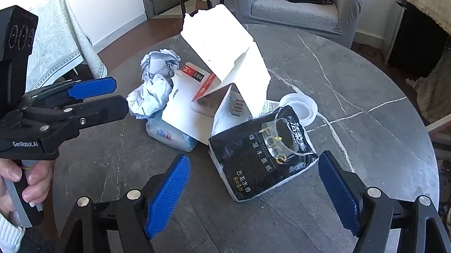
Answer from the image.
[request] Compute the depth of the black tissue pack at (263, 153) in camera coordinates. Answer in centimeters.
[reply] 13.5 centimeters
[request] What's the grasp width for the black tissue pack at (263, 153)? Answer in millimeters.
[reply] 73 millimeters
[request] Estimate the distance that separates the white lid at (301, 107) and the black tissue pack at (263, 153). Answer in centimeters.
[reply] 8.4 centimeters
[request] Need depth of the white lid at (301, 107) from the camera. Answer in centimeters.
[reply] 20.1 centimeters
